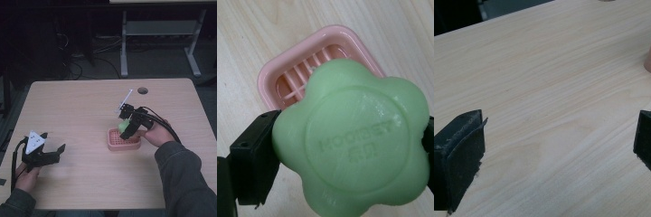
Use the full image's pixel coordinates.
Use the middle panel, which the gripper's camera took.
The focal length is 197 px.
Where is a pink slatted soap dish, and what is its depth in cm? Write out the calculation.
Pixel: (283, 77)
Opposite edges: (258, 83), (365, 48)
Size in pixels = √((365 − 258)² + (83 − 48)²) = 113 px
True size ≈ 8.2 cm
Depth = focal length × true size / size in pixels = 197 × 8.2 / 113 = 14.3 cm
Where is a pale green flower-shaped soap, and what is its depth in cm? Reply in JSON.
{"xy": [350, 143], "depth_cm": 6.8}
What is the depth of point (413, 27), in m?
0.177
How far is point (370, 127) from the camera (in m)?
0.067
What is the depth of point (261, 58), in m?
0.177
